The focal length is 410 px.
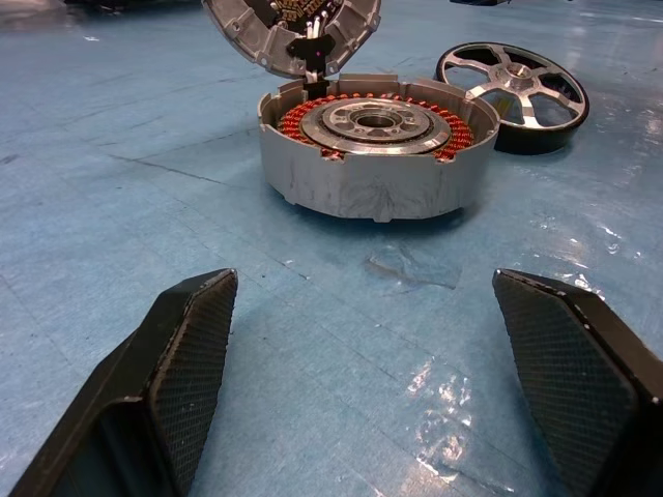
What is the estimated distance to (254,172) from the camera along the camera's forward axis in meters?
0.19

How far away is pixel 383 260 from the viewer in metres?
0.14

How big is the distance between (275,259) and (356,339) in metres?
0.04

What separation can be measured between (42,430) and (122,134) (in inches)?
6.76

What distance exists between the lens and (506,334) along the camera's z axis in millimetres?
116

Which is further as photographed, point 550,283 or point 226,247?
point 226,247

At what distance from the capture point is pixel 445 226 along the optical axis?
0.16 meters

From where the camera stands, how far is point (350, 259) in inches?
5.50

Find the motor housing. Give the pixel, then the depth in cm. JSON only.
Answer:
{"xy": [375, 155], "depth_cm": 12.5}

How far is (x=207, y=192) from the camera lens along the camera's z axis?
0.17 metres

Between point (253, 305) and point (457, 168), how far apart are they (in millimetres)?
79

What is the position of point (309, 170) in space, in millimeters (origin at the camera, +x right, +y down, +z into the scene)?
(-8, -28, 135)

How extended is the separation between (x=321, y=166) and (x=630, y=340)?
0.308 feet

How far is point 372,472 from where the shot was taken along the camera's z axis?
8.6 centimetres

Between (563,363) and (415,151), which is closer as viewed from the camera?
(563,363)

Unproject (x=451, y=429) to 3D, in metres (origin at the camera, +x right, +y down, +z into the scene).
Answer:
(0.027, 0.041, 0.094)

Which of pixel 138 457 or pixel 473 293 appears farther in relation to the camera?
pixel 473 293

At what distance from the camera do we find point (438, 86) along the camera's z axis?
186 millimetres
